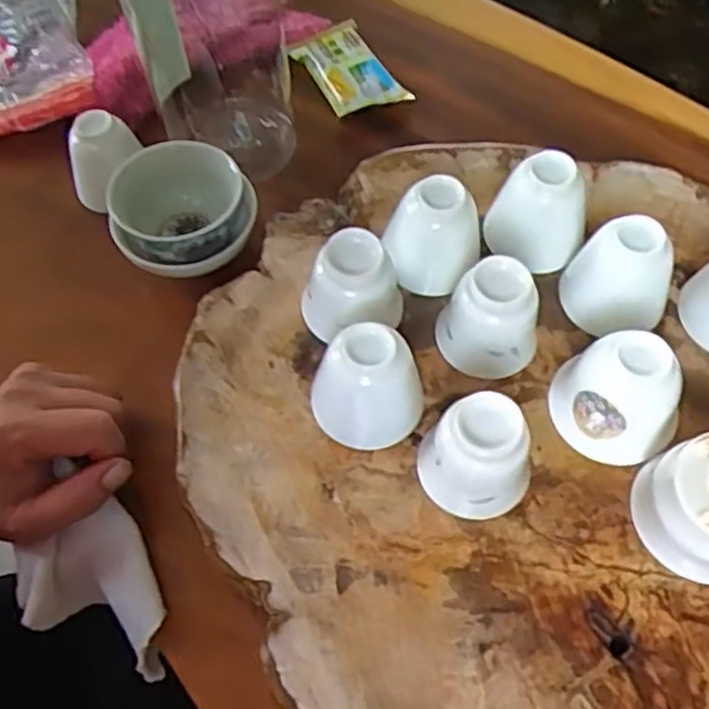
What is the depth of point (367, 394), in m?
0.32
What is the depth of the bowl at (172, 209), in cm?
44.9
